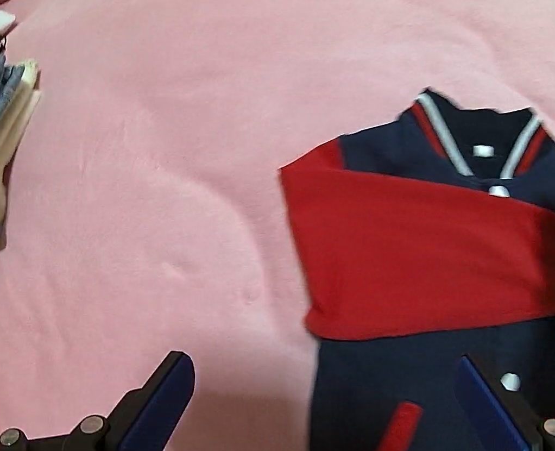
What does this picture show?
A navy jacket with red sleeves lies partly folded on a pink fabric surface, with gripper fingers at the bottom corners and the edge of a stack of cloth at the left.
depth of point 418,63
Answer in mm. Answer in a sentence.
Looking through the camera, point 418,63 is about 282 millimeters away.
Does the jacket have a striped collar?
Yes, it does.
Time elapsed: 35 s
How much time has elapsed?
35 seconds
